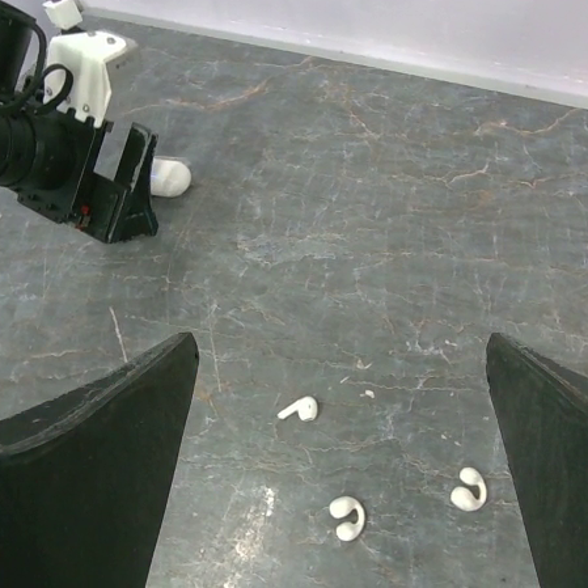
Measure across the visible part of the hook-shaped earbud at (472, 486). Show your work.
True size ≈ 2.7 cm
Edges: (462, 510), (478, 473)
Apparent size = √((478 − 462)² + (510 − 473)²) = 40 px
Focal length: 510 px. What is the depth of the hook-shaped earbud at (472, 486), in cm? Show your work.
Distance = focal length × true size ÷ apparent size = 510 × 2.7 ÷ 40 = 34.4 cm
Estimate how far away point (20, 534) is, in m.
0.07
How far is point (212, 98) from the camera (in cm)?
59.7
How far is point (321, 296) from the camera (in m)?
0.45
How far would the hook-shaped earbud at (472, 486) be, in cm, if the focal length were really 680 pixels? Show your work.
Distance = focal length × true size ÷ apparent size = 680 × 2.7 ÷ 40 = 45.9 cm
